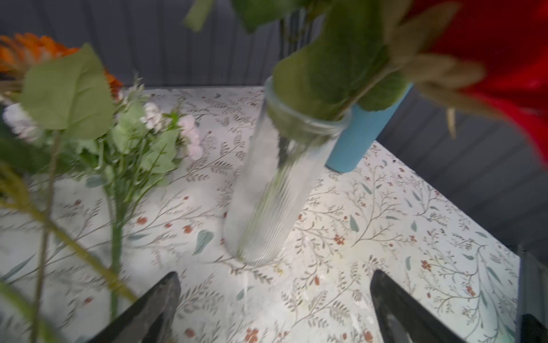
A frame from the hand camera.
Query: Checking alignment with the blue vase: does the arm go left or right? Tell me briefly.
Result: Right, judging by the image.
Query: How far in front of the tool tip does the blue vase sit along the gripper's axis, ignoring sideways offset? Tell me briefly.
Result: 11 in.
